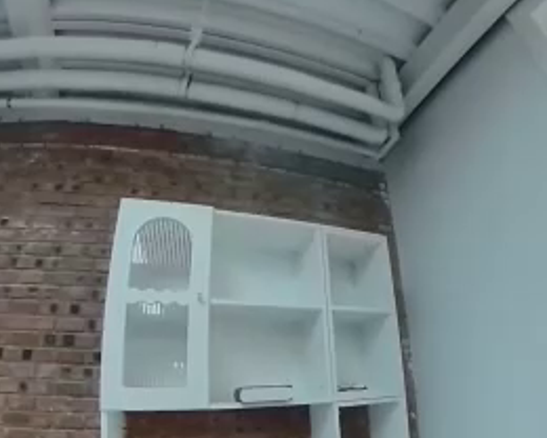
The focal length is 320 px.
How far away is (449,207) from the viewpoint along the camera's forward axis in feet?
4.340

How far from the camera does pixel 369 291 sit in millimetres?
1249

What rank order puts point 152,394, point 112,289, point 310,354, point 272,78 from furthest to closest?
point 272,78 → point 310,354 → point 112,289 → point 152,394

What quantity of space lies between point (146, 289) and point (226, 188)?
0.728 metres

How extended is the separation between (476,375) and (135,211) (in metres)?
1.373

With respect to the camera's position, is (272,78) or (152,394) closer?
(152,394)

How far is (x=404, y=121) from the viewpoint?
175.0 cm

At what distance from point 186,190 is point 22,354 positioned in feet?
3.077

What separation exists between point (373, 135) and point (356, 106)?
0.210 meters

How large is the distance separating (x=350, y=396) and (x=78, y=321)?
102.3cm

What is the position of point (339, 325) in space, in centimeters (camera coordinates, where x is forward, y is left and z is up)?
(123.3, -27.1, -43.2)

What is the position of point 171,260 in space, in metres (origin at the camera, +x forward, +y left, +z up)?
(0.962, 0.313, -0.116)

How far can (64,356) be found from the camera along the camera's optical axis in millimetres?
989

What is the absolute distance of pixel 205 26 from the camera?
1.500 metres

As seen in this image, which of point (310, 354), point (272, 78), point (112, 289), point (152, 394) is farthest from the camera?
point (272, 78)

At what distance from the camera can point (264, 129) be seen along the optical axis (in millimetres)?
1591

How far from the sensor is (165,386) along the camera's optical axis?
77.3 centimetres

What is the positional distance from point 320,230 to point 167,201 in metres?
0.689

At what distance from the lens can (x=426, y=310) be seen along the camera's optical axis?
133.1 centimetres

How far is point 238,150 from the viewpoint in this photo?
165.9 centimetres

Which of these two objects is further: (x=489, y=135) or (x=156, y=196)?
(x=156, y=196)

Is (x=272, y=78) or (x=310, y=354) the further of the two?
(x=272, y=78)

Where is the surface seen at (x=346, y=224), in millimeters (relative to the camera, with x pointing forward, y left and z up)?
(1608, -366, -19)
